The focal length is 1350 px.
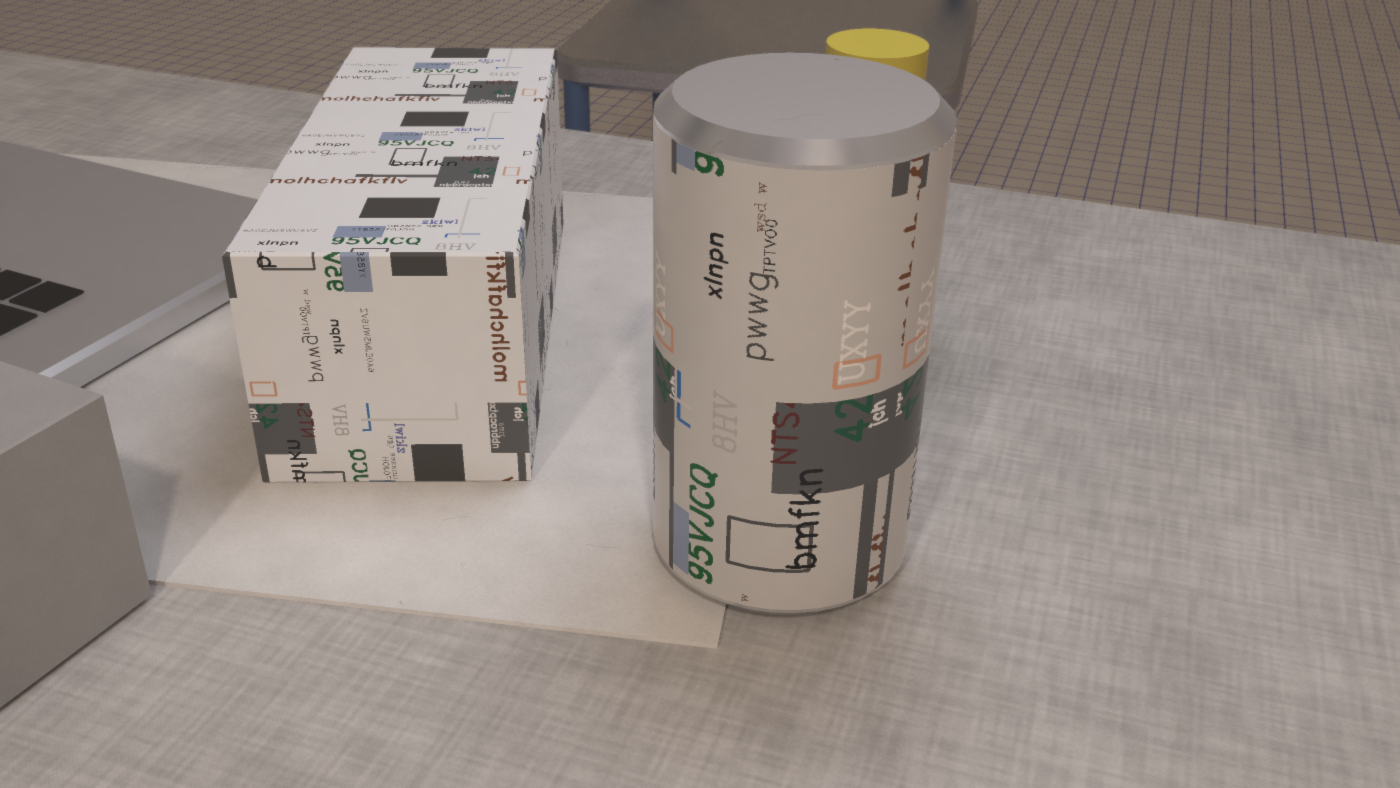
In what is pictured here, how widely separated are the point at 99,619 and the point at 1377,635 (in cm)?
30.7

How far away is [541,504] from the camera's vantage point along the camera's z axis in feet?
1.212

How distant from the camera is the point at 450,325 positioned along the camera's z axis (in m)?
0.352

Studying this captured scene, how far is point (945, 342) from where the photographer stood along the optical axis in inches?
17.94

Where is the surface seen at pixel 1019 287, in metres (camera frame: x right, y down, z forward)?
(0.116, -0.039, 0.493)

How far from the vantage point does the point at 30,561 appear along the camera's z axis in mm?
297

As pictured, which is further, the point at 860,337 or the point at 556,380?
the point at 556,380

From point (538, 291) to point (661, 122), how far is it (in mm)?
128

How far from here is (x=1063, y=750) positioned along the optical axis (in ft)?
0.971

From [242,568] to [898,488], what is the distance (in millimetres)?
166

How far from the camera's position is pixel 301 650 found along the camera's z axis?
319mm

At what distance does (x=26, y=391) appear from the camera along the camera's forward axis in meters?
0.303

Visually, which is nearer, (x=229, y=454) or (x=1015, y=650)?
(x=1015, y=650)

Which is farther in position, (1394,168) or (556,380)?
(1394,168)

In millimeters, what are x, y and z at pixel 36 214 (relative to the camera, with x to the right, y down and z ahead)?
(-246, -66, 501)

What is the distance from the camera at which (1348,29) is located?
327.0 centimetres

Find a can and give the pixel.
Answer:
(792,322)

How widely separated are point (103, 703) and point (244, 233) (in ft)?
0.398
